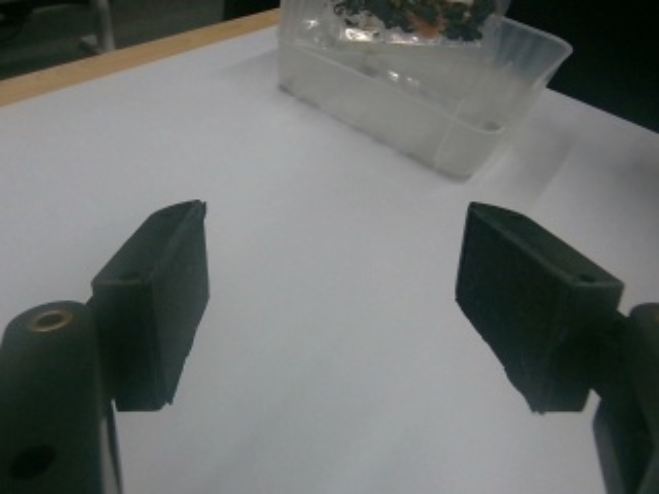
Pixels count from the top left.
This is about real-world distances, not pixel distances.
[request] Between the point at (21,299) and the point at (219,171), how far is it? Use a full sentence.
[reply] The point at (219,171) and the point at (21,299) sit about 15.9 cm from each other.
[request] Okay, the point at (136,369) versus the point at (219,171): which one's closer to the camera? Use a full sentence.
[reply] The point at (136,369) and the point at (219,171) differ in depth, and the closer of them is the point at (136,369).
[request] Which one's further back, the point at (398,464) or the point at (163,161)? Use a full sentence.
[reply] Of the pair the point at (398,464) and the point at (163,161), the one farther out is the point at (163,161).
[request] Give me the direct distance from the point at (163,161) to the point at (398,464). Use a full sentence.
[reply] The distance from the point at (163,161) to the point at (398,464) is 25.9 cm.
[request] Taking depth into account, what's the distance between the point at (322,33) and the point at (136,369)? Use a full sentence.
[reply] The distance separating the point at (322,33) and the point at (136,369) is roughly 43.7 cm.
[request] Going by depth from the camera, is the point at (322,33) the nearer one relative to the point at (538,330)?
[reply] nope
